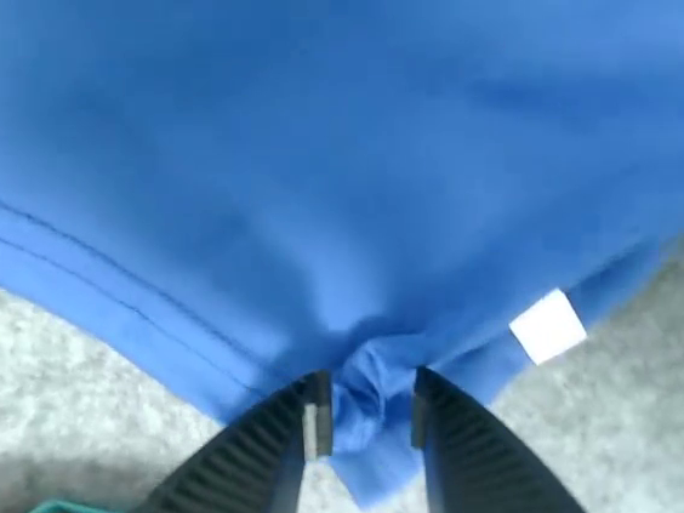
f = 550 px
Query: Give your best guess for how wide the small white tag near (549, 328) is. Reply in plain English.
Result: Around 1.4 centimeters, I'd say.
